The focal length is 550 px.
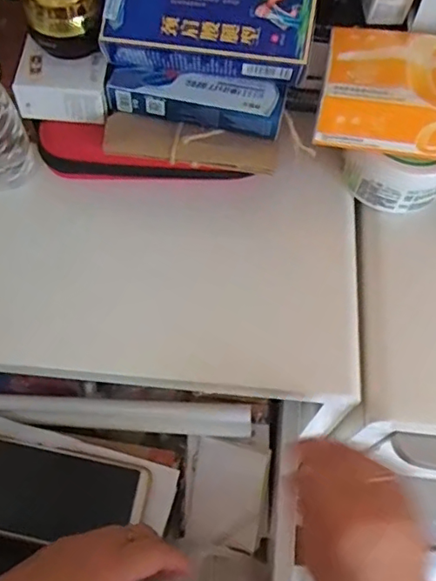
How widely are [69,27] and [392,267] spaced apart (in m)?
0.319

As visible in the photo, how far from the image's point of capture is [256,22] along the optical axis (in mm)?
399

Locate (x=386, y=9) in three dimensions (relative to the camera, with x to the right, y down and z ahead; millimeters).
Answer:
(131, -219, 444)

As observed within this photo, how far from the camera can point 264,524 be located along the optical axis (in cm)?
47.9

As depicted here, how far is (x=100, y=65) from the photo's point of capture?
1.432 ft

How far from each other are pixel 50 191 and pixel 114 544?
304 millimetres

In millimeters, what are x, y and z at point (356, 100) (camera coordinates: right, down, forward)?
(98, -136, 404)

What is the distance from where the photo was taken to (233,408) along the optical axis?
1.614ft

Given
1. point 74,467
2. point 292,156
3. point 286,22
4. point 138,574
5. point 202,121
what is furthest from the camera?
point 74,467

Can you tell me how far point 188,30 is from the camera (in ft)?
1.305

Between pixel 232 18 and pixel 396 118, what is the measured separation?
138mm

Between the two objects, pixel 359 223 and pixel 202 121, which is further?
pixel 359 223

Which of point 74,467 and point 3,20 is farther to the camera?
point 74,467

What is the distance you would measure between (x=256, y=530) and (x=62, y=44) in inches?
16.81

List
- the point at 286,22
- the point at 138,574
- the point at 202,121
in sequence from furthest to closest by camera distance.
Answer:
the point at 202,121 → the point at 286,22 → the point at 138,574

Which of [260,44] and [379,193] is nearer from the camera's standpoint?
[260,44]

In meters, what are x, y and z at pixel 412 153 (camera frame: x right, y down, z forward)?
(0.148, -0.105, 0.435)

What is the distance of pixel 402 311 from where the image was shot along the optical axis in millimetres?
454

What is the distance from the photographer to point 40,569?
0.348 metres

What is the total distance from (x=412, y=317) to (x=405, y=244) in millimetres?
63

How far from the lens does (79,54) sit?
42.9 centimetres

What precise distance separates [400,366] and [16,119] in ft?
1.204

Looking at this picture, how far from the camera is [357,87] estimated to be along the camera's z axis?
406mm
